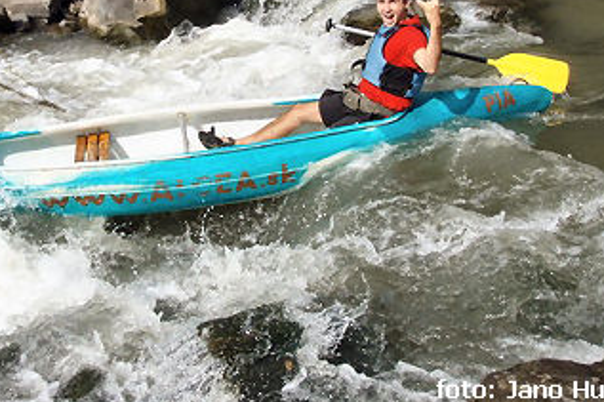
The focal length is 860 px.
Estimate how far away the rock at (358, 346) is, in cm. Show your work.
Opposite edges: (325, 356), (400, 356)
True size ≈ 34.3 cm
Size in the image = 400 − 325 = 75 px
Distance = focal length × true size / size in the image = 860 × 34.3 / 75 = 393.3 cm
